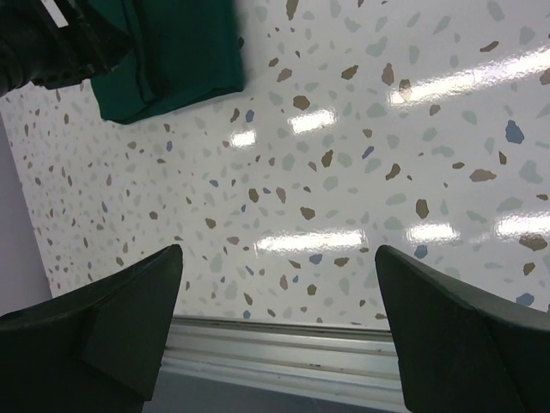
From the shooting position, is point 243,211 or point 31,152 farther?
point 31,152

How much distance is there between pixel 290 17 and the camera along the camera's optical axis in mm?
370

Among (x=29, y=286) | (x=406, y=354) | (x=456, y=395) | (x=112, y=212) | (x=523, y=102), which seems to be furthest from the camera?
(x=29, y=286)

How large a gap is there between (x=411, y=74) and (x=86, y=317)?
13.39 inches

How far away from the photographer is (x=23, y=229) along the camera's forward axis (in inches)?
29.93

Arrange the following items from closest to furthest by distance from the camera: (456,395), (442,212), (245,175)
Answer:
(456,395)
(442,212)
(245,175)

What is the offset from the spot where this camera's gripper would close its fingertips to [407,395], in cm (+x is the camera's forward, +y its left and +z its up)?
(-3.6, -4.4, -4.4)

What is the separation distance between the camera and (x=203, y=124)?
45.6 cm

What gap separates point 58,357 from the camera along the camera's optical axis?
6.7 centimetres

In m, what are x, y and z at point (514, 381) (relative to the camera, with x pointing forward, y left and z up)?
(0.063, -0.044, -0.032)

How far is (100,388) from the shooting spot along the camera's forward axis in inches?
3.23

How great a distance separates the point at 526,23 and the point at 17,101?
823 millimetres

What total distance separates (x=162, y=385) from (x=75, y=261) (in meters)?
0.300

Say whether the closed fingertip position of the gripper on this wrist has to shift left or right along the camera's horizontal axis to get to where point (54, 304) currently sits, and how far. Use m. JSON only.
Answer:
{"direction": "left", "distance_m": 0.055}

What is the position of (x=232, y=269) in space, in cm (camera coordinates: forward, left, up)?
(48.0, 7.0, -8.2)

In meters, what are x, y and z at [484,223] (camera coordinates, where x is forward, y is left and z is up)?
(0.320, -0.193, -0.011)

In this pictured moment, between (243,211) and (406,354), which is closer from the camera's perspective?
(406,354)

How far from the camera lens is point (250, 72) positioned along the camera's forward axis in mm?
407

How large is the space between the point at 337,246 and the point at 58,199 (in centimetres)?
57.5

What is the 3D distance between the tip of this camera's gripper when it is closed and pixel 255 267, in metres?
0.317

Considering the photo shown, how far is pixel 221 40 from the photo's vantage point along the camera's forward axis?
37.0 centimetres

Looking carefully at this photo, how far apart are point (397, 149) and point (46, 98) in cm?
62.9

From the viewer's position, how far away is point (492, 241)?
1.047ft

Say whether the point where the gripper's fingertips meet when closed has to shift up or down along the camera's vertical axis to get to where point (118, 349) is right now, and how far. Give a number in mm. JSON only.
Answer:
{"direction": "down", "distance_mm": 19}

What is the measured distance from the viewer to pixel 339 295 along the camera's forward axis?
408 millimetres

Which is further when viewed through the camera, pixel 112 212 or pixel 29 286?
pixel 29 286

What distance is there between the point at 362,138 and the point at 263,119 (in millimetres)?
125
